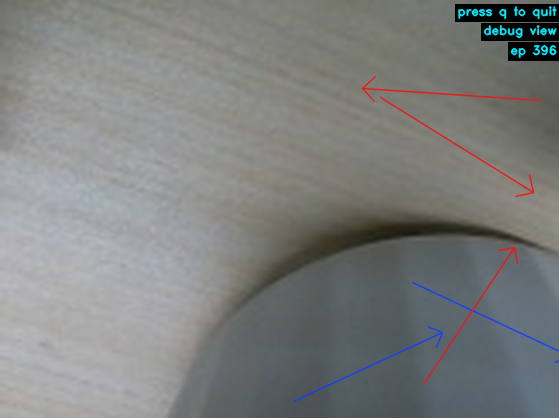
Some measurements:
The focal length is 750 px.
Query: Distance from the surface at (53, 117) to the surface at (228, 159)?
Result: 24 millimeters
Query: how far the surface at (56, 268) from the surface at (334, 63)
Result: 51 millimeters
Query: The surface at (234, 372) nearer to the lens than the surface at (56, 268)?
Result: yes
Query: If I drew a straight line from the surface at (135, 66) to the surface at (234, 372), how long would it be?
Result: 43 millimeters
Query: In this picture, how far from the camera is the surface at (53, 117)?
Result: 106 millimeters
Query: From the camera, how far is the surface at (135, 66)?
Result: 102 millimeters
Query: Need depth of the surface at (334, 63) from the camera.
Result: 100 millimeters
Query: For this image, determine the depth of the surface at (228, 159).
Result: 106 millimeters
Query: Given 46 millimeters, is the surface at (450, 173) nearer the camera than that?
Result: no
